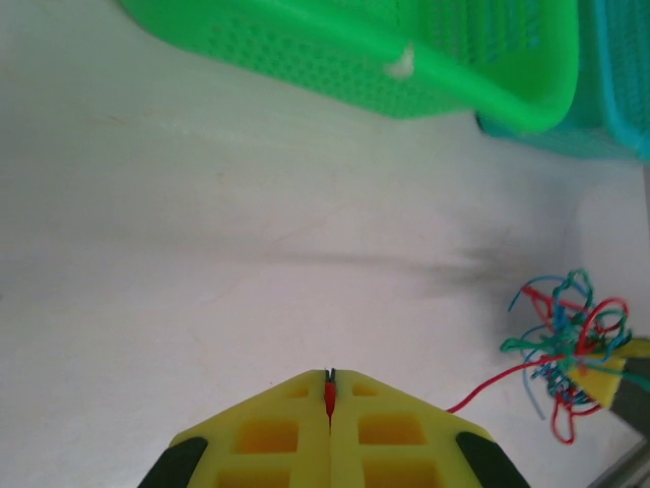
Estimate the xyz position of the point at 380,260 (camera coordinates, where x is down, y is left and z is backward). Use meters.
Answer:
(0.011, -0.035, -0.257)

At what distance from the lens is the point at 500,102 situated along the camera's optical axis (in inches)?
6.73

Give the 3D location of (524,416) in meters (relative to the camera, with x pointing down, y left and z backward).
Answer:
(0.152, -0.175, -0.348)

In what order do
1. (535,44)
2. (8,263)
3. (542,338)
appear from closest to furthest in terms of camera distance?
(8,263) < (535,44) < (542,338)

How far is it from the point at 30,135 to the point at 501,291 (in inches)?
13.15

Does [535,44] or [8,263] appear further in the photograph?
[535,44]

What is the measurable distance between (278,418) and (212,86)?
0.566 feet

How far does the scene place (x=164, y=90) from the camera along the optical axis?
0.598 feet

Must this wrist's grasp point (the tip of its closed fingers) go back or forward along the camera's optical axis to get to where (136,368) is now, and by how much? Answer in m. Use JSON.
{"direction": "forward", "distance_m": 0.074}

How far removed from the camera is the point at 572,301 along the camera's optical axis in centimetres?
40.5

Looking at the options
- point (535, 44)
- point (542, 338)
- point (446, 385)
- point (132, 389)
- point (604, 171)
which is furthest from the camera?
point (604, 171)

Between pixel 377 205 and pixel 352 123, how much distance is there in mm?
54

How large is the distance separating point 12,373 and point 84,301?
3.3 centimetres

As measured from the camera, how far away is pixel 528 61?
0.232 m

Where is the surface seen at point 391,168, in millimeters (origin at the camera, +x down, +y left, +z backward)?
(-51, -44, -269)

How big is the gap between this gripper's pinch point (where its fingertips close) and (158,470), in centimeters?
4.5

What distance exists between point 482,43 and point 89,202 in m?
0.244

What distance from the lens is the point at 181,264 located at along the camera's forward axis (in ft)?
0.595

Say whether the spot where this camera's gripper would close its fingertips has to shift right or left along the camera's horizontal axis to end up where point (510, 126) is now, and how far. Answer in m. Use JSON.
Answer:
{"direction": "right", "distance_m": 0.087}

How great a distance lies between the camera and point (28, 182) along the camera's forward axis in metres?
0.150

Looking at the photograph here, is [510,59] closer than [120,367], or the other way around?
[120,367]

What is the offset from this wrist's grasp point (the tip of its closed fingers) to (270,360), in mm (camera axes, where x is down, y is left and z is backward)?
(25, 30, -112)

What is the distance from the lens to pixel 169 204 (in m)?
0.180

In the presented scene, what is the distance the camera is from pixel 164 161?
0.591 feet

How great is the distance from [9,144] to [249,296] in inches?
4.52

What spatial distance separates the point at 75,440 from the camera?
0.152m

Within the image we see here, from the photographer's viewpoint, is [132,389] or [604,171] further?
[604,171]
